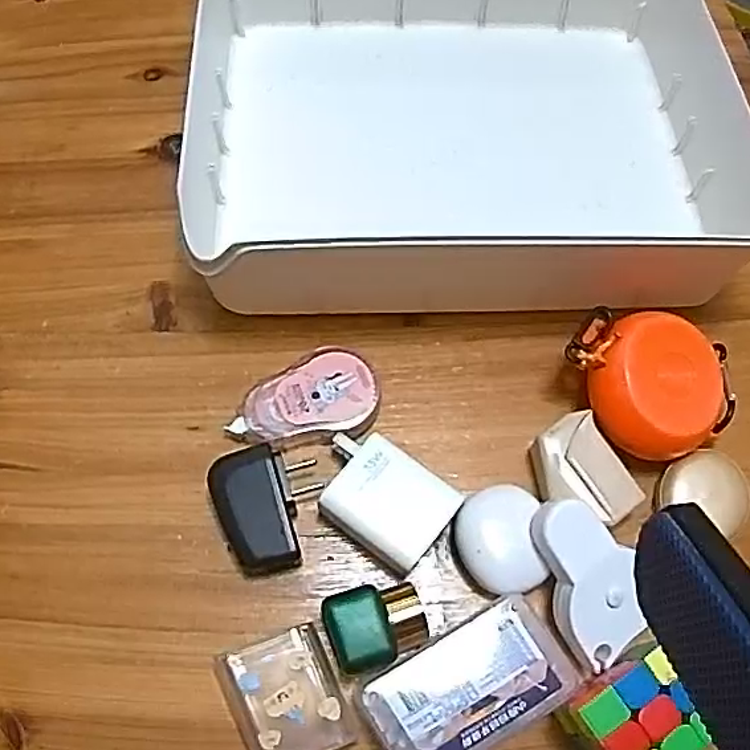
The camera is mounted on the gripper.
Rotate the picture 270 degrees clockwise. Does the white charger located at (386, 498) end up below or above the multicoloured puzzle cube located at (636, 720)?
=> Below
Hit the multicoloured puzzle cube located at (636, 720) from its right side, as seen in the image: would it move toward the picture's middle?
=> Yes
